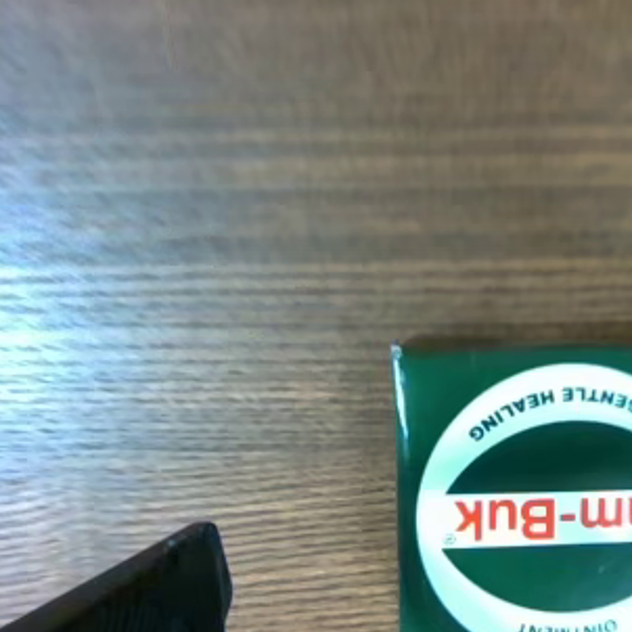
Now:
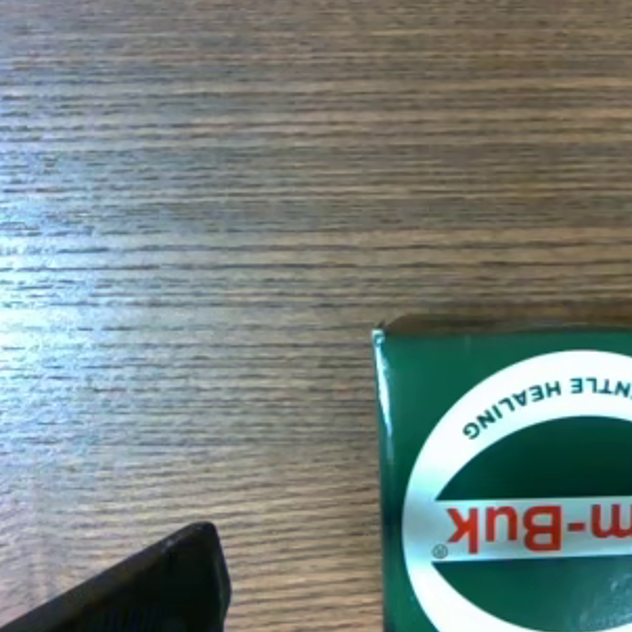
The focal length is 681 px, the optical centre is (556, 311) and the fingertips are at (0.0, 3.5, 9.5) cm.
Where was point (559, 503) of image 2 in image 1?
[552, 497]
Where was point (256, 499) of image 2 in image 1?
[282, 498]
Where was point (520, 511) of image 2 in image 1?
[518, 504]
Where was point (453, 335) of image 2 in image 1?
[460, 352]
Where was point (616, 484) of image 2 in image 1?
[602, 480]
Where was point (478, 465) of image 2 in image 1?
[481, 463]
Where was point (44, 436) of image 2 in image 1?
[95, 442]
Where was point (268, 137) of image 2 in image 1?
[300, 180]
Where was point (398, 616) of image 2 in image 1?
[413, 596]
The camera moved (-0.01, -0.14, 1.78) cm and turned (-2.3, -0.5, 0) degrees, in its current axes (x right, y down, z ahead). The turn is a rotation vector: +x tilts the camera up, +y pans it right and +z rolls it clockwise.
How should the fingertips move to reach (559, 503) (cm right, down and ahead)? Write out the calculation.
Same point in image 1: (552, 497)
Lens distortion: small
Without the rotation = (552, 497) rotated by (2.3, 0.5, 0) degrees = (558, 468)
Parallax in y = 468 − 503 = -35 px
Pixels from centre = 468 − 311 = 157 px
Depth = (focal length × move down − pixels from centre × move ahead) ÷ parallax = (681 × (-0.14) − 157 × 1.78) ÷ (-35) = (-95.34 − 279.46) ÷ (-35) = -374.8 ÷ (-35) = 10.7 cm
Right of the camera = (x − centre x) × depth ÷ focal length = (559 − 556) × 10.7 ÷ 681 = 0.0 cm
Down from the camera = (y − centre y) × depth ÷ focal length = (503 − 311) × 10.7 ÷ 681 = 3.0 cm
Offset = (right, down, depth) − fingertips = (0.0, 3.0, 10.7) − (0.0, 3.5, 9.5) = (0.0, -0.5, 1.2) cm
If I closed now, would that point be between the fingertips? maybe
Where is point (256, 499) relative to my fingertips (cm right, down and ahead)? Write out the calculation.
Same point in image 1: (282, 498)
Lens distortion: small
Without the rotation = (282, 498) rotated by (2.3, 0.5, 0) degrees = (292, 468)
Parallax in x = 292 − 256 = 36 px
Pixels from centre = 292 − 556 = -264 px
Depth = (focal length × move right − pixels from centre × move ahead) ÷ parallax = (681 × (-0.01) − (-264) × 1.78) ÷ 36 = (-6.81 − (-469.92)) ÷ 36 = 463.11 ÷ 36 = 12.9 cm
Right of the camera = (x − centre x) × depth ÷ focal length = (256 − 556) × 12.9 ÷ 681 = -5.7 cm
Down from the camera = (y − centre y) × depth ÷ focal length = (499 − 311) × 12.9 ÷ 681 = 3.6 cm
Offset = (right, down, depth) − fingertips = (-5.7, 3.6, 12.9) − (0.0, 3.5, 9.5) = (-5.7, 0.1, 3.4) cm
If I closed now, would that point be between the fingertips? no
